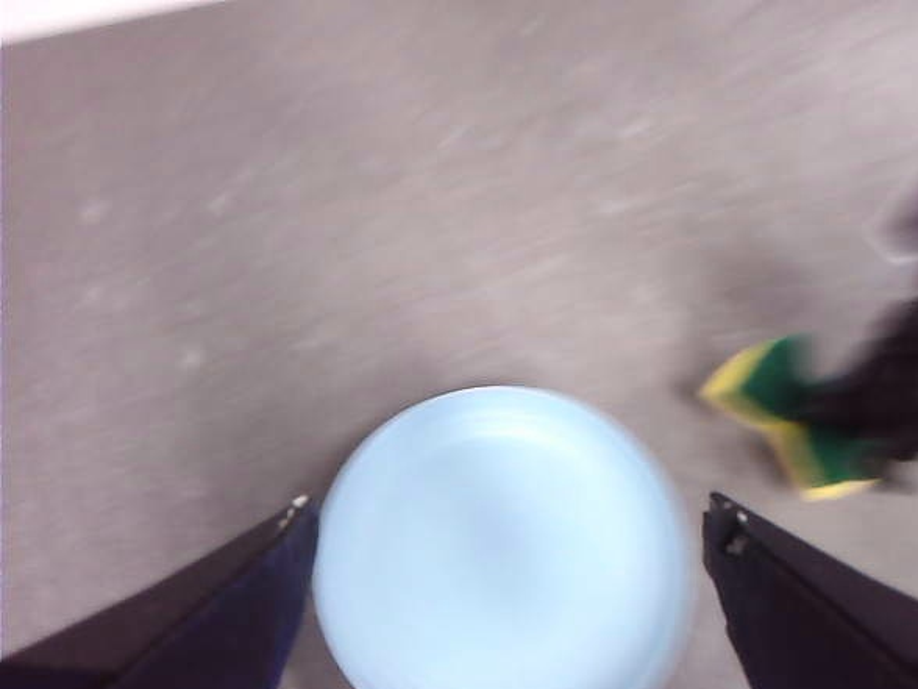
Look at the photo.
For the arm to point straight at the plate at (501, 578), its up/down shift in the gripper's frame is 17 centimeters down.
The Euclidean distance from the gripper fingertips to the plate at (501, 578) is 28 centimeters.
